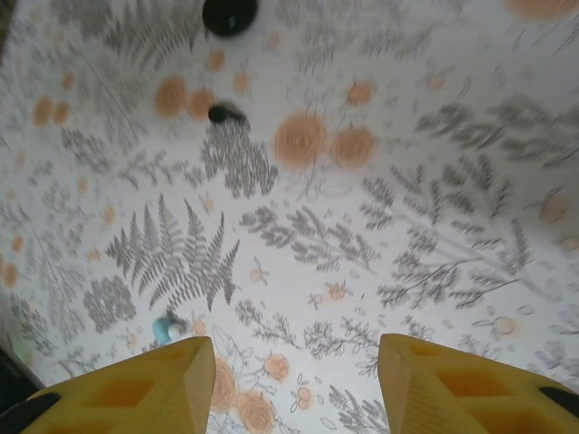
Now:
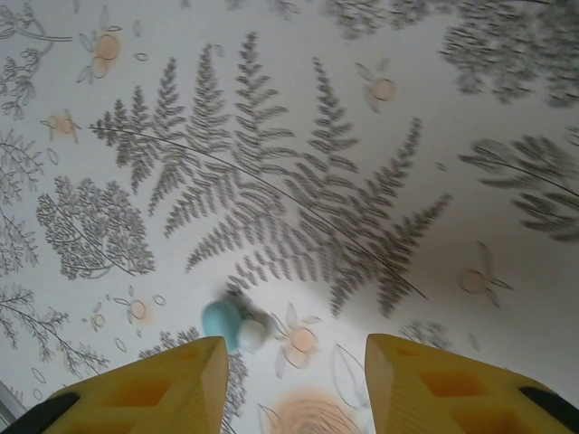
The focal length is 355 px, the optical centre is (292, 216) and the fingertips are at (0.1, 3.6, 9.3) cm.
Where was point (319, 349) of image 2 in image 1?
[207, 330]
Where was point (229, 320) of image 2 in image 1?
[164, 326]
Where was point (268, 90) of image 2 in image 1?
[170, 216]
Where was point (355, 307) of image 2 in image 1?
[217, 304]
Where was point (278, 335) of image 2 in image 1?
[189, 329]
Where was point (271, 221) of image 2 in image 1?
[179, 273]
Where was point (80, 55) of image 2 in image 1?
[99, 221]
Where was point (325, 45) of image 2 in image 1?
[187, 192]
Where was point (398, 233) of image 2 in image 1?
[225, 263]
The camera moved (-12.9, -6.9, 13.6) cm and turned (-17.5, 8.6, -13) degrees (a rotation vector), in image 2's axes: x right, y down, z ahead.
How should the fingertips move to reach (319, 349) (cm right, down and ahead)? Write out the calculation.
In image 1: (207, 330)
Lens distortion: small
Corrected for the turn = (207, 330) rotated by (17.5, -8.6, 13) degrees = (141, 193)
Parallax in x = 141 - 319 = -178 px
Pixels from centre = 141 - 292 = -151 px
Depth = (focal length · move right - pixels from centre · move ahead) / parallax = (355 · (-12.9) - (-151) · 13.6) / (-178) = (-4579.5 - (-2053.6)) / (-178) = -2525.9 / (-178) = 14.2 cm
Right of the camera = (x - centre x) · depth / focal length = (319 - 292) · 14.2 / 355 = 1.1 cm
Down from the camera = (y - centre y) · depth / focal length = (349 - 216) · 14.2 / 355 = 5.3 cm
Offset = (right, down, depth) - fingertips = (1.1, 5.3, 14.2) - (0.1, 3.6, 9.3) = (1.0, 1.7, 4.9) cm
Between the fingers? no
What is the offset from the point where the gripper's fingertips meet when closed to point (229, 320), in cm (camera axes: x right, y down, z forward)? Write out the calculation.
In image 1: (164, 326)
Lens distortion: small
Corrected for the turn = (164, 326) rotated by (17.5, -8.6, 13) degrees = (95, 180)
Parallax in y = 180 - 320 = -140 px
Pixels from centre = 180 - 216 = -36 px
Depth = (focal length · move down - pixels from centre · move ahead) / parallax = (355 · (-6.9) - (-36) · 13.6) / (-140) = (-2449.5 - (-489.6)) / (-140) = -1959.9 / (-140) = 14.0 cm
Right of the camera = (x - centre x) · depth / focal length = (229 - 292) · 14.0 / 355 = -2.5 cm
Down from the camera = (y - centre y) · depth / focal length = (320 - 216) · 14.0 / 355 = 4.1 cm
Offset = (right, down, depth) - fingertips = (-2.5, 4.1, 14.0) - (0.1, 3.6, 9.3) = (-2.6, 0.5, 4.7) cm
Between the fingers? no
